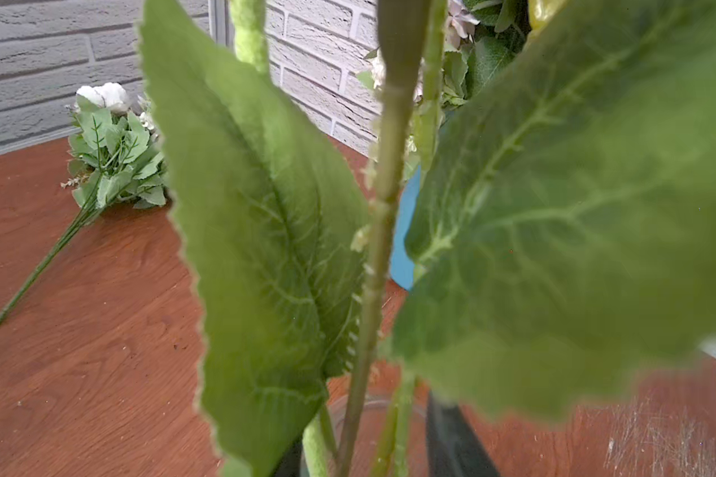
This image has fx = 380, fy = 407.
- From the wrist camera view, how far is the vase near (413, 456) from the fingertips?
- approx. 0.9 inches
